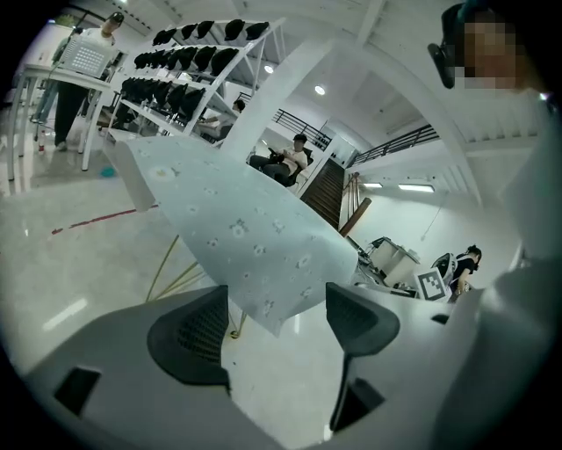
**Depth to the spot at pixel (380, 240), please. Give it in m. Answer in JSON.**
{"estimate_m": 3.02}

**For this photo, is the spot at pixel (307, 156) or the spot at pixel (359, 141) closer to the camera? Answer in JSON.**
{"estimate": "spot at pixel (307, 156)"}

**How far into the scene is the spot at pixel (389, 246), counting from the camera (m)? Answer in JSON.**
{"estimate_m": 2.47}

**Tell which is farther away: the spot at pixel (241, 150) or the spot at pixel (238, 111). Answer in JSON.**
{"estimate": "spot at pixel (238, 111)"}

